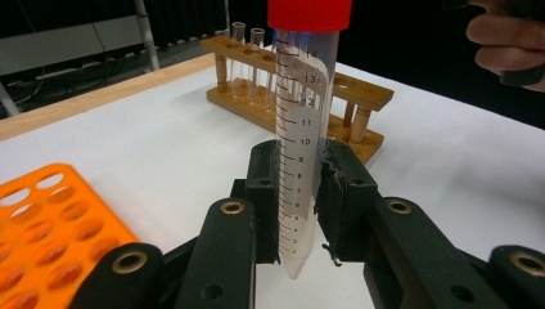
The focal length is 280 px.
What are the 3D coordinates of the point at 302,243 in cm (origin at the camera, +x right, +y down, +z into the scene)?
(1.1, 3.3, 10.3)

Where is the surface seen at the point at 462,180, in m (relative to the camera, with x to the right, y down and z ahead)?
(0.203, 0.027, 0.296)

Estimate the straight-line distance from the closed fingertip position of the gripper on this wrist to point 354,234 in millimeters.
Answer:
41

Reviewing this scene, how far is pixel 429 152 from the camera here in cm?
33.2

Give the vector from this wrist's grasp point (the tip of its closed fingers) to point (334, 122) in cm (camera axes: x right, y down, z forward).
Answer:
(6.8, -4.7, 23.4)

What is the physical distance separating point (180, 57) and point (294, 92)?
2319 mm

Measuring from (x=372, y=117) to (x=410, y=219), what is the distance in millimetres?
345

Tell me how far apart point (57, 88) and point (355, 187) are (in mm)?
2138

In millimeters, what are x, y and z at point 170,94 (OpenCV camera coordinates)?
(-154, -91, 419)

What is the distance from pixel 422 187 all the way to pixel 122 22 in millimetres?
1779

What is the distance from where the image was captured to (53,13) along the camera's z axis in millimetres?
1531

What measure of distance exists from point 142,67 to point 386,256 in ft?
7.237

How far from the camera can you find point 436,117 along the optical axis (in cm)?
39.3

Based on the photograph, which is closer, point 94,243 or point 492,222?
point 94,243

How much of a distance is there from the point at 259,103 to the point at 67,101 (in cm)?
31.0

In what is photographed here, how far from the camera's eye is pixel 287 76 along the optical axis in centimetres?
7.0

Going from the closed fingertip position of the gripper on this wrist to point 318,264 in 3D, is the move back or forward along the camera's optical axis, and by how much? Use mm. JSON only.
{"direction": "forward", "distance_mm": 106}

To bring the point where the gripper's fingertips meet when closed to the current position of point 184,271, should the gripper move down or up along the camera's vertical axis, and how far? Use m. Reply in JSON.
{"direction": "down", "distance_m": 0.021}

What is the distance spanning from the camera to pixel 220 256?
0.182 ft

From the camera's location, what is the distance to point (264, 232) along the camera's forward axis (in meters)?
0.078

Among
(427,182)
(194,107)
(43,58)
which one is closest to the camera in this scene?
(427,182)

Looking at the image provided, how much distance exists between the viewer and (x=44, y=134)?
335mm

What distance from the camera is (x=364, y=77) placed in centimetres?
48.7

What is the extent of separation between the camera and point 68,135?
0.334 metres

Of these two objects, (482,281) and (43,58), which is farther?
(43,58)

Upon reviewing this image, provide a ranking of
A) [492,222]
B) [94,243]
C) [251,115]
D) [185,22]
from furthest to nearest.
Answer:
[185,22], [251,115], [492,222], [94,243]

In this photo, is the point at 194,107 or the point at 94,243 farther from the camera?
the point at 194,107
